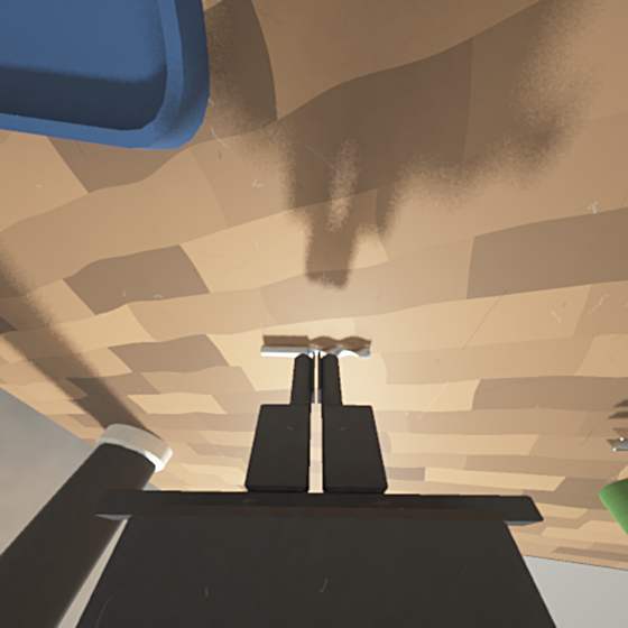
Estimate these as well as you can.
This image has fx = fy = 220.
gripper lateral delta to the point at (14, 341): Left 11 inches.
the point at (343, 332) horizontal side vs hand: Right.
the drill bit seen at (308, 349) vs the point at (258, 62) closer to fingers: The drill bit seen at (308, 349).
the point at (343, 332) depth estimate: 5 inches.
